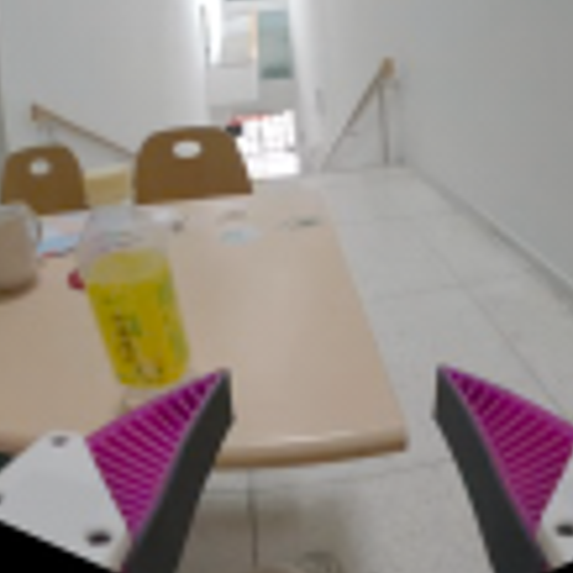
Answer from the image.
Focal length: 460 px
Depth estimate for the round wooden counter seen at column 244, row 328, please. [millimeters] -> Approximately 413 millimeters.
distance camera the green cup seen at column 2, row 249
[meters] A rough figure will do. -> Approximately 0.49 meters.
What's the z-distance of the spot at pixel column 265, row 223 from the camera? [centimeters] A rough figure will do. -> Close to 66 centimeters.
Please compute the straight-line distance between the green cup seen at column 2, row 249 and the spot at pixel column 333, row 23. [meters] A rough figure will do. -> Around 5.50 meters.
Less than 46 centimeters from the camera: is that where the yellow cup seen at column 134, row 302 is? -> yes
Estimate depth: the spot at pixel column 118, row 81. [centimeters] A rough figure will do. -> Roughly 481 centimeters.
